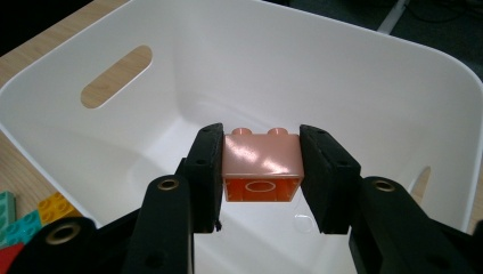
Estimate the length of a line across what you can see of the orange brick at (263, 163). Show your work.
Physical size ~ 2.9 cm
Edge pixels: (263, 135), (263, 201)
Apparent size = 201 - 135 = 66 px
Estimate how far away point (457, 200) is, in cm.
10.4
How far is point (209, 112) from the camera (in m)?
0.317
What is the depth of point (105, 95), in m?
0.367
